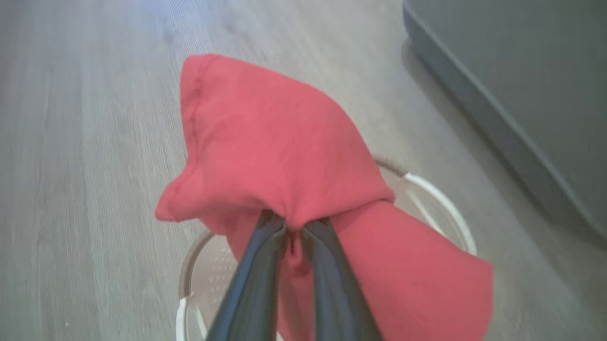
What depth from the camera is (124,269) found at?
409mm

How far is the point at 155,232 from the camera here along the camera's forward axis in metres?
0.429

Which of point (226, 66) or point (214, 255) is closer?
point (226, 66)

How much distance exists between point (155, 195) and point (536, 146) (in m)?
0.624

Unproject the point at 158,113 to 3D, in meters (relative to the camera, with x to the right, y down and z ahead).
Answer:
(-0.329, -0.113, 0.530)

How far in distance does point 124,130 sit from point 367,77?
0.565m

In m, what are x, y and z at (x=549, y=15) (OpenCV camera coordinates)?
(0.261, -0.156, 0.225)

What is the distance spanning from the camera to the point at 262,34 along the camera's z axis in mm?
600

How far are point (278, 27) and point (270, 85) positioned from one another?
1.937ft

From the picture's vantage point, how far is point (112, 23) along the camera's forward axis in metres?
0.671

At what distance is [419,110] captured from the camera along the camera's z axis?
1.576 ft

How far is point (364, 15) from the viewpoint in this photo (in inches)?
23.65

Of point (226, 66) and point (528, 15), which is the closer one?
point (226, 66)

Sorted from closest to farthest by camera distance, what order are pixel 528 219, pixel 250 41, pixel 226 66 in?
1. pixel 226 66
2. pixel 528 219
3. pixel 250 41

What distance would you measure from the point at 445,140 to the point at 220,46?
573 millimetres

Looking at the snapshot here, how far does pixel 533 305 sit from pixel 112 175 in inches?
31.46

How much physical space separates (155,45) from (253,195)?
0.729 m

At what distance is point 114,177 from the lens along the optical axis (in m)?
0.478

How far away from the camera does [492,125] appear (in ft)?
1.133

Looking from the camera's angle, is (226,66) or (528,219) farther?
(528,219)

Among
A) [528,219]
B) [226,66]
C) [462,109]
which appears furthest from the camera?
[462,109]

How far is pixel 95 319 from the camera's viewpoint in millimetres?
381

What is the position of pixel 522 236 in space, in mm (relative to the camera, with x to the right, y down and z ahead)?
(373, 124, 376)
